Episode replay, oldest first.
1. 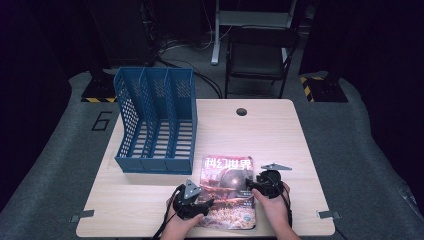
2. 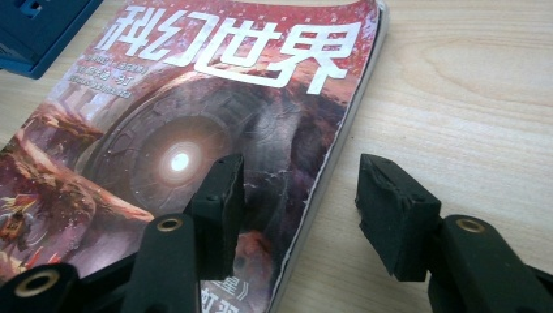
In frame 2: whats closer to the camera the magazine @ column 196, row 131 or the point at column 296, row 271 point at column 296, row 271
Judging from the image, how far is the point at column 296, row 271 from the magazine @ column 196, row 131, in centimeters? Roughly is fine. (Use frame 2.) 8
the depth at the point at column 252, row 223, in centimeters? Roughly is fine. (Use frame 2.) 10
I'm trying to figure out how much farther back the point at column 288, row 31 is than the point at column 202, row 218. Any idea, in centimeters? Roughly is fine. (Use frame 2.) 7
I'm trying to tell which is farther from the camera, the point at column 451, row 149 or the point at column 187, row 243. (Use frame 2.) point at column 451, row 149
